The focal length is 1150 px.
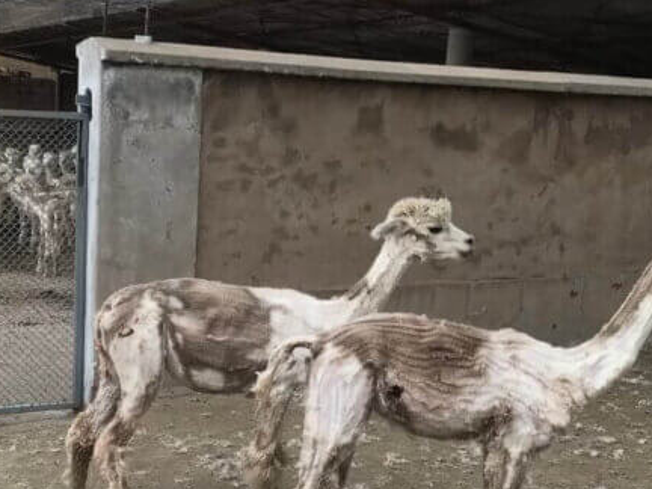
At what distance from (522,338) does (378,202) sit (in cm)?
473

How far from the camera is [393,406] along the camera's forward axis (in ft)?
15.3

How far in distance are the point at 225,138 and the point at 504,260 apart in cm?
299

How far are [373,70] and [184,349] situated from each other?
156 inches

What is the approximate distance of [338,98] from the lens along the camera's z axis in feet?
30.2

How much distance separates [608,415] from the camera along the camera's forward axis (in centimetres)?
873

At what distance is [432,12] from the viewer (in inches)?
691

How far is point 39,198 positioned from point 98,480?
903 cm

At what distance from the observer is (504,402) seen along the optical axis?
15.3 feet

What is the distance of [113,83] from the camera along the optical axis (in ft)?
26.6

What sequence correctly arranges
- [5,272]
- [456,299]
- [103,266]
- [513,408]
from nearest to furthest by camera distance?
[513,408] < [103,266] < [456,299] < [5,272]

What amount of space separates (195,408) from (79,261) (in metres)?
1.34

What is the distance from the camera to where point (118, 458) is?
5.93 meters

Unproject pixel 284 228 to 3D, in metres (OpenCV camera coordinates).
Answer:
(-0.33, -0.12, 9.08)

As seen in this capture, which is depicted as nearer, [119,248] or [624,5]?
[119,248]

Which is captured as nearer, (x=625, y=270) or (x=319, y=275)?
(x=319, y=275)

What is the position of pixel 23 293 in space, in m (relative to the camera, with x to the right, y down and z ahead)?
(-3.58, 0.59, 13.62)

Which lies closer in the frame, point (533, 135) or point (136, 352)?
point (136, 352)

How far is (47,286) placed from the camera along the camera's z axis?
14.1 metres

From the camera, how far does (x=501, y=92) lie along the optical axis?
33.2ft

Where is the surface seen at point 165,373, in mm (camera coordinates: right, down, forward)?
(-857, 688, 6093)

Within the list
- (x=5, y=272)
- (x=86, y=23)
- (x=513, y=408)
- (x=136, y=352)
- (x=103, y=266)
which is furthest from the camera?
(x=86, y=23)

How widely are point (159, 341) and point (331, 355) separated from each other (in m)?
1.52
